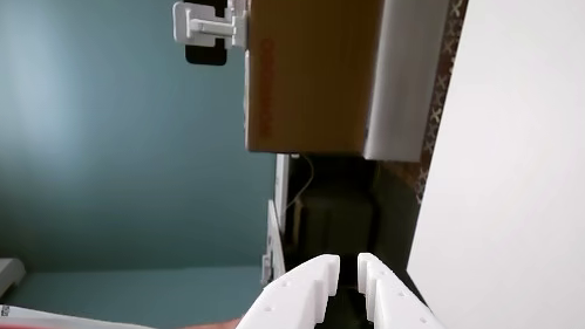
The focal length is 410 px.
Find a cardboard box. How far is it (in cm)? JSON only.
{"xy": [313, 35], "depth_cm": 79.9}
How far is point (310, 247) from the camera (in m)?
2.558
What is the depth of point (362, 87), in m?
0.865
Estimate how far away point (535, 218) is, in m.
0.325
